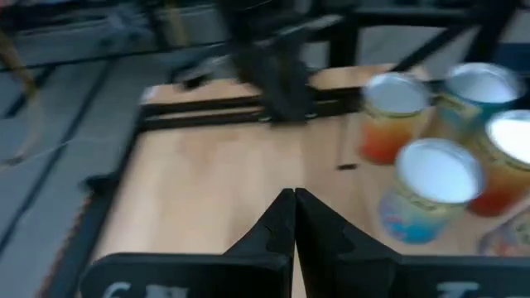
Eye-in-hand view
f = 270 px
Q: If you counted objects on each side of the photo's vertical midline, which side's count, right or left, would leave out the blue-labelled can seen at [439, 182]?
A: left
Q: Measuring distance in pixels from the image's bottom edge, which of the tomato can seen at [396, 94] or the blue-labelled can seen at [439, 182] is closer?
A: the blue-labelled can
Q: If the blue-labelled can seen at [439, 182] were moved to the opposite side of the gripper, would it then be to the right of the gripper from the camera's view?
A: no
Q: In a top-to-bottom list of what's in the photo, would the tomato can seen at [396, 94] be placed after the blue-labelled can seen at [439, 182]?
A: no
